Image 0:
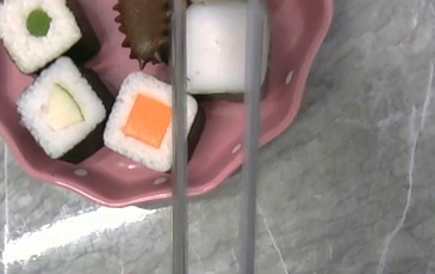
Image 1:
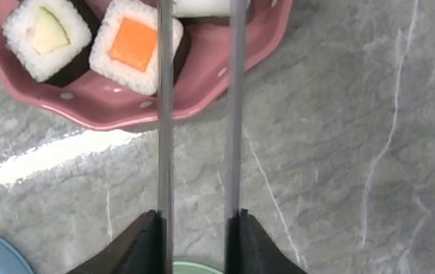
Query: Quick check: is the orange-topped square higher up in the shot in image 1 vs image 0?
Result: Yes.
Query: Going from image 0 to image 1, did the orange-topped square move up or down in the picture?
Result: Up.
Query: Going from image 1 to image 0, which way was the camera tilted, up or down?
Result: Up.
